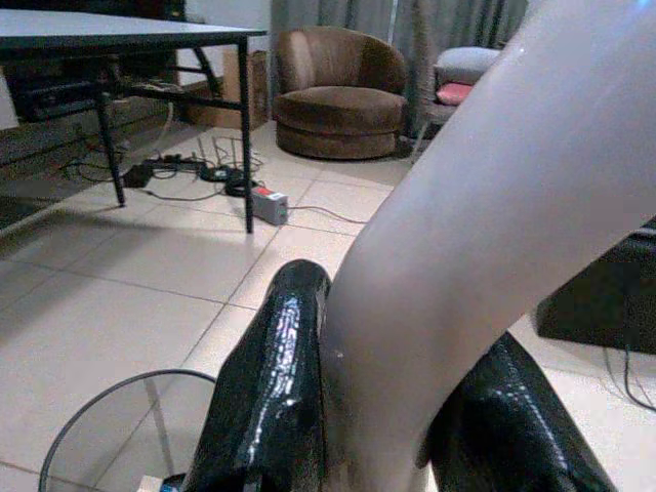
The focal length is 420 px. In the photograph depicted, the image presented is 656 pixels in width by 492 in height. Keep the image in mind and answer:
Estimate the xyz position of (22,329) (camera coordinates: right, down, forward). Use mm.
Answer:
(-713, 206, 960)

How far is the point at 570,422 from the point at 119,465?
725 mm

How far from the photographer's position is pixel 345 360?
62 mm

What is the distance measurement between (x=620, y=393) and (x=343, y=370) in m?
1.10

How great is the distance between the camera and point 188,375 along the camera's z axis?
0.60 m

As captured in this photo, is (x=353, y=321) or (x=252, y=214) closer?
(x=353, y=321)

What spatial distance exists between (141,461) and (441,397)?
726mm

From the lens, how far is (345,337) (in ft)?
0.20

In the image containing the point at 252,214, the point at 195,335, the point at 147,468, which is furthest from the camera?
the point at 252,214

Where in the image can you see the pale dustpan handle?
[482, 205]

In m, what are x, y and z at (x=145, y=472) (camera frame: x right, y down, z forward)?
(-0.287, 0.361, 0.644)

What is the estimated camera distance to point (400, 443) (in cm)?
6.4

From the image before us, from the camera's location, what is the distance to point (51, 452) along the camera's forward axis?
49.2cm

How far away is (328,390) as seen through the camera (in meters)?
0.07

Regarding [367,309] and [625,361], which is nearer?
[367,309]

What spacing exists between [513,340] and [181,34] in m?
0.98

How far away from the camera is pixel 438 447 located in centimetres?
6.6

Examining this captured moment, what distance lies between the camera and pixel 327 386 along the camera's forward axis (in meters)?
0.07
